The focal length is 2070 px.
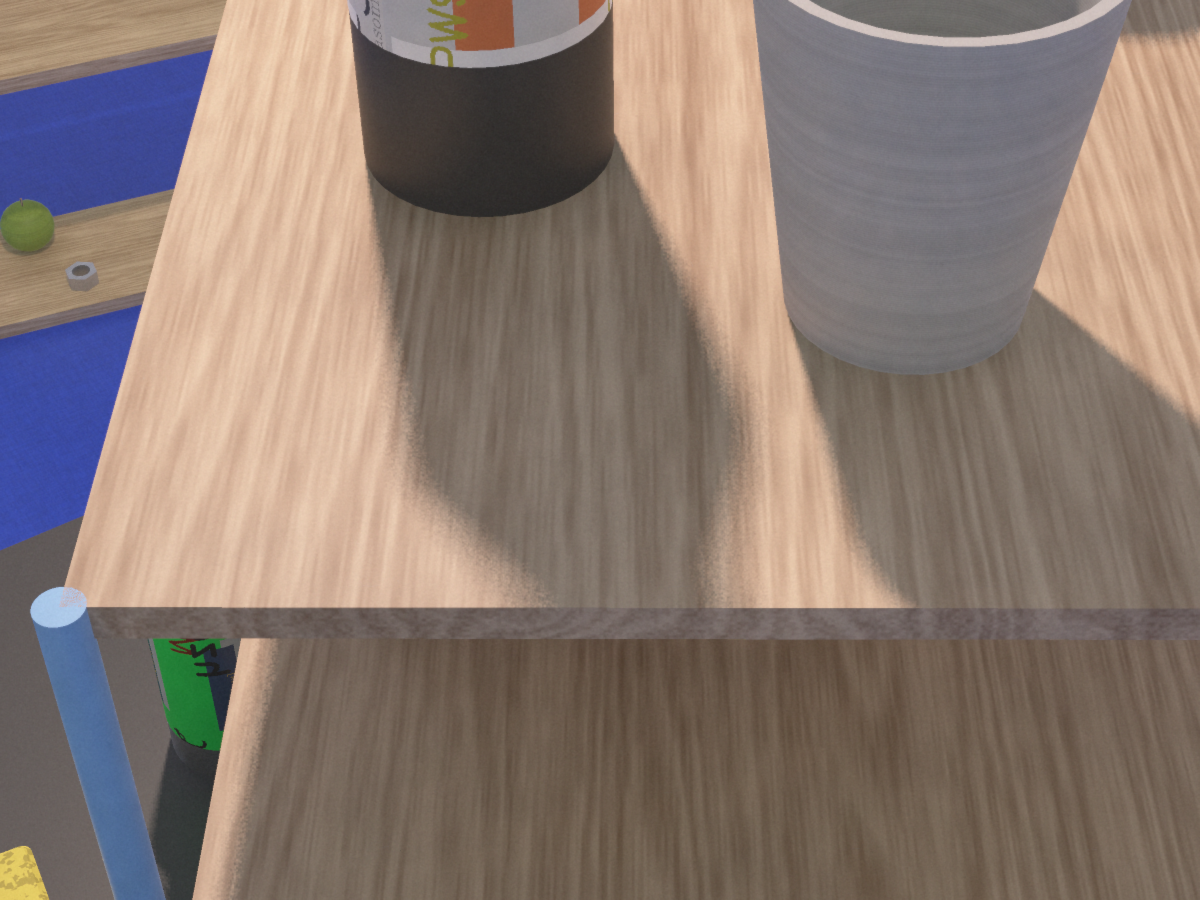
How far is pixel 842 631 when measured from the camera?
389mm

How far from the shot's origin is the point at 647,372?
0.434m

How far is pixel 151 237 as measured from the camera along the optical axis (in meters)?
2.424

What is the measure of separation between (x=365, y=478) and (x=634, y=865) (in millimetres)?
148

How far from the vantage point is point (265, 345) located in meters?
0.442

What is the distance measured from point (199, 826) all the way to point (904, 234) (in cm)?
39.5

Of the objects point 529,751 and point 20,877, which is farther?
point 20,877

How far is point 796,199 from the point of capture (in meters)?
0.414

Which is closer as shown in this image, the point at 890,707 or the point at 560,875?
the point at 560,875

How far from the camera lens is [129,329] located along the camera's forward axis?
2.327 meters

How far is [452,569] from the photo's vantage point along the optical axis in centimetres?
39.3

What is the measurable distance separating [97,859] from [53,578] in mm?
136

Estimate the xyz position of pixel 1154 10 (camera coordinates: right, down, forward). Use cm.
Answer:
(14.4, -11.4, 53.7)

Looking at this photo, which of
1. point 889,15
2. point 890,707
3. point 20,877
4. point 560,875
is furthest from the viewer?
point 20,877

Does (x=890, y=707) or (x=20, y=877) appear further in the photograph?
(x=20, y=877)

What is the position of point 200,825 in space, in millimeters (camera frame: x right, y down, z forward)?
(-135, 127, 701)

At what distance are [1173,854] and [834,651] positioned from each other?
10.3 centimetres

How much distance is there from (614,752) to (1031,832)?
4.21 inches

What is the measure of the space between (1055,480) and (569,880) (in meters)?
0.170

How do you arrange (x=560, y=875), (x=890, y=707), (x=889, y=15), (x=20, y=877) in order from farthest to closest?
(x=20, y=877), (x=890, y=707), (x=560, y=875), (x=889, y=15)

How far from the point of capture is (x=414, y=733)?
1.774ft

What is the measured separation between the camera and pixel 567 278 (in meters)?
0.458

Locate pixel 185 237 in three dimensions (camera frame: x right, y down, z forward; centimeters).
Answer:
(-9.4, -4.8, 47.0)
